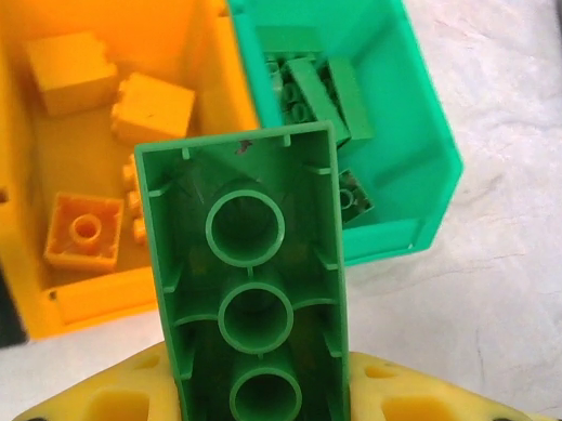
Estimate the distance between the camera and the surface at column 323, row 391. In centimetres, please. Approx. 7.1 cm.
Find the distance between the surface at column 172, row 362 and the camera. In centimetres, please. Approx. 6.9 cm.
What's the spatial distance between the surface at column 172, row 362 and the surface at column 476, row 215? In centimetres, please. Approx. 33.7 cm.
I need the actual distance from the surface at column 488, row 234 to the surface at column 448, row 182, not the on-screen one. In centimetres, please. Approx. 12.2 cm.
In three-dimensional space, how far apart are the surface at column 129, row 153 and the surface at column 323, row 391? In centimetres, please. Approx. 22.7 cm.
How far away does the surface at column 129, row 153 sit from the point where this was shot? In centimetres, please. Approx. 26.2 cm.
